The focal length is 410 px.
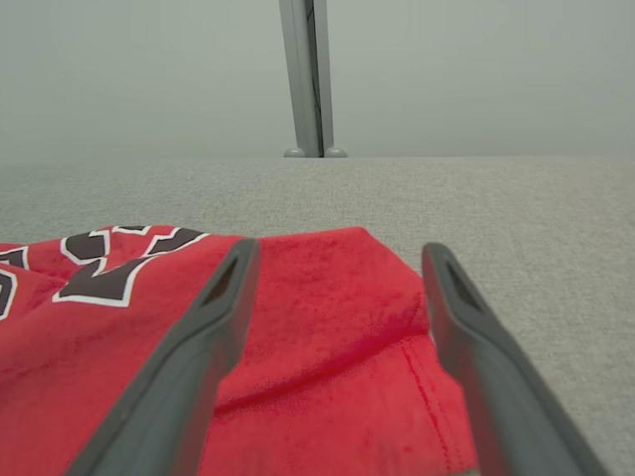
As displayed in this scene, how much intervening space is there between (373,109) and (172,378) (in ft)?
2.031

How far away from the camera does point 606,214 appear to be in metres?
0.281

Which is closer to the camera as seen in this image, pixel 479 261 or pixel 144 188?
pixel 479 261

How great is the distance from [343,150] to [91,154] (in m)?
0.459

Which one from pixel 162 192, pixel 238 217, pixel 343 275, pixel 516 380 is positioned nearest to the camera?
pixel 516 380

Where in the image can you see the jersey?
(331, 337)

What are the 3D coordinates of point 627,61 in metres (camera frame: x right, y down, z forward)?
(0.433, -0.247, 0.530)

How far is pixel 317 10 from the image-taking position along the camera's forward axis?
56.8 cm

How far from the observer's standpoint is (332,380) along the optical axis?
176 mm

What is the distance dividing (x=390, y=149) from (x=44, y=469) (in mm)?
609

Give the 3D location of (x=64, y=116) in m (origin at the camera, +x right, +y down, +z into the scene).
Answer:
(-0.439, -0.212, 0.729)

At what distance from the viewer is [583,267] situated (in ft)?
0.775

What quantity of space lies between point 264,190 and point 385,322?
0.193m

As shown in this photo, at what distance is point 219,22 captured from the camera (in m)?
0.596

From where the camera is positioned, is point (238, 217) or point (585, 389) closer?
point (585, 389)

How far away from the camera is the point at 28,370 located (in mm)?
157

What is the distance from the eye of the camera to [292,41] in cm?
59.9

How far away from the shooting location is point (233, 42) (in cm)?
61.0
